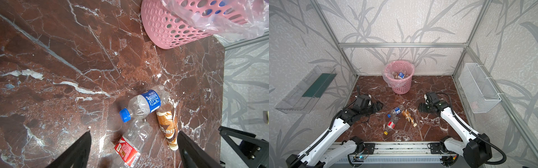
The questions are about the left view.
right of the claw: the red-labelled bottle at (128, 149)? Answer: No
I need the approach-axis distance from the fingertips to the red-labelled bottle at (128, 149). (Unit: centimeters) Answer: Around 7.0cm
